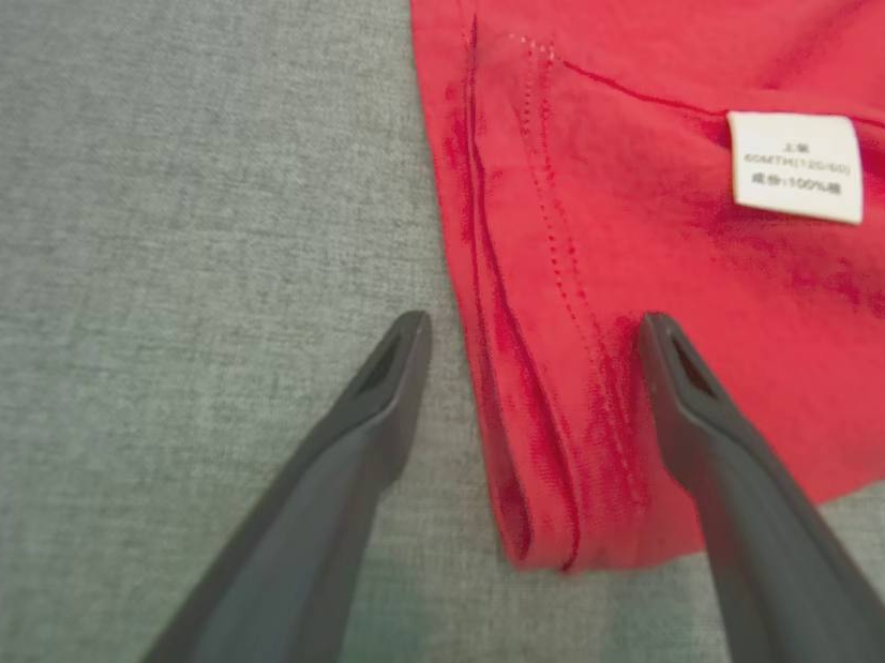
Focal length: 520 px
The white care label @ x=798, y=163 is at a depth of 11.1 cm.
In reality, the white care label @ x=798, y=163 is 2.7 cm wide.
